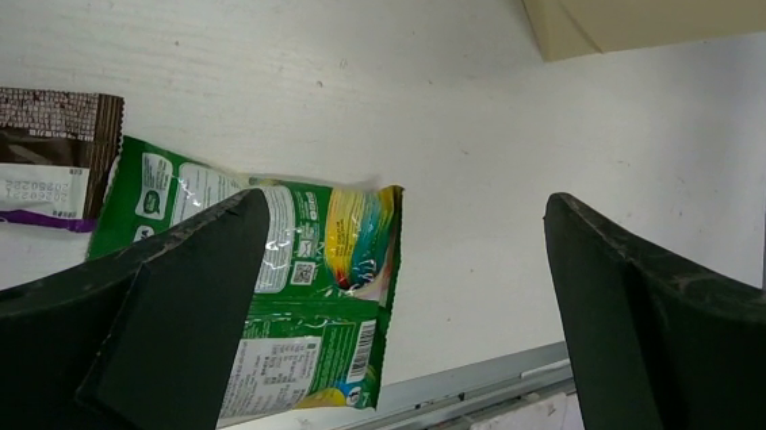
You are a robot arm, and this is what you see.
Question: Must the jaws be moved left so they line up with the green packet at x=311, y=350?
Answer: yes

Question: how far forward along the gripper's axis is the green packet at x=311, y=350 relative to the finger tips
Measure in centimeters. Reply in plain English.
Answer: It's 0.9 cm.

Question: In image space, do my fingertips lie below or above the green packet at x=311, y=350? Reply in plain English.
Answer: In the shot, the fingertips are above the green packet at x=311, y=350.

